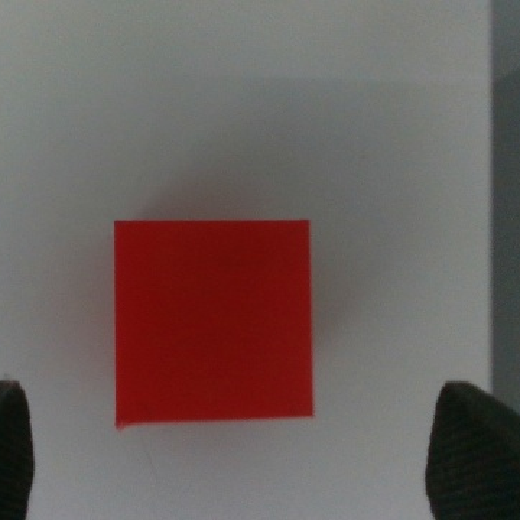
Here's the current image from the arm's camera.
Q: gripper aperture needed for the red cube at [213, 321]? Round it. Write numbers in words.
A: Five centimetres
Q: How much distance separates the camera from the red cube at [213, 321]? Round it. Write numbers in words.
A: Fifteen centimetres
